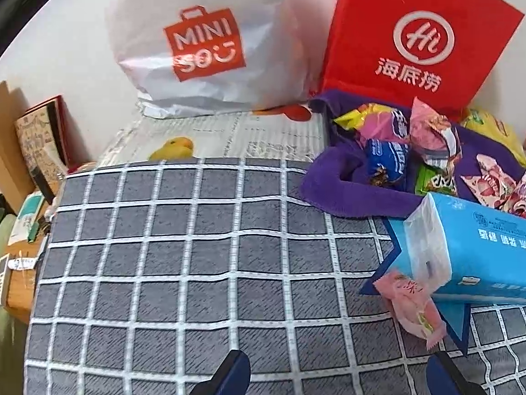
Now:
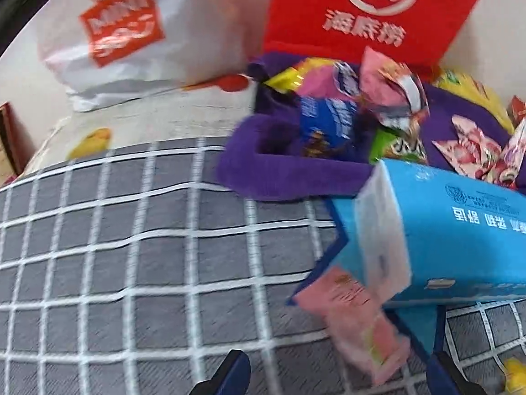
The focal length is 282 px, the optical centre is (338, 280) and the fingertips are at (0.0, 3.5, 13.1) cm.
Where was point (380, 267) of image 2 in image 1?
[427, 269]
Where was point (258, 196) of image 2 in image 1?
[334, 212]
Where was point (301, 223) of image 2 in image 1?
[367, 236]
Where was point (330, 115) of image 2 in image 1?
[391, 155]
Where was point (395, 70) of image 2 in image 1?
[438, 122]
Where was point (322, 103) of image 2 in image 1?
[385, 145]
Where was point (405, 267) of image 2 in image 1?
[447, 268]
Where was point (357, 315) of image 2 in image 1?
[414, 299]
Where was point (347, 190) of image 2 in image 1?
[401, 213]
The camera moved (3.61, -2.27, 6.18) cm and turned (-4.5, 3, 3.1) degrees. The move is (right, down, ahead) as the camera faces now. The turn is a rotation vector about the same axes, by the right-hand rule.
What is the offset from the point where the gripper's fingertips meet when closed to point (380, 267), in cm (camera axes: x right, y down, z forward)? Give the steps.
Match in image 1: (427, 269)
Lens distortion: too large to triangulate
Depth ≈ 16.7 cm
Right of the camera = (x − centre x) × depth / focal length = (380 − 338) × 16.7 / 282 = 2.5 cm
Down from the camera = (y − centre y) × depth / focal length = (267 − 280) × 16.7 / 282 = -0.8 cm
Offset = (right, down, depth) − fingertips = (2.5, -0.8, 16.7) − (0.0, 3.5, 13.1) = (2.5, -4.3, 3.6) cm
Between the fingers? no
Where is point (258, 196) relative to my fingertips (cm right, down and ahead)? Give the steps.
Match in image 1: (334, 212)
Lens distortion: too large to triangulate
Depth ≈ 18.0 cm
Right of the camera ≈ -5.4 cm
Down from the camera ≈ -5.7 cm
Offset = (right, down, depth) − fingertips = (-5.4, -5.7, 18.0) − (0.0, 3.5, 13.1) = (-5.4, -9.2, 4.9) cm
Between the fingers? no
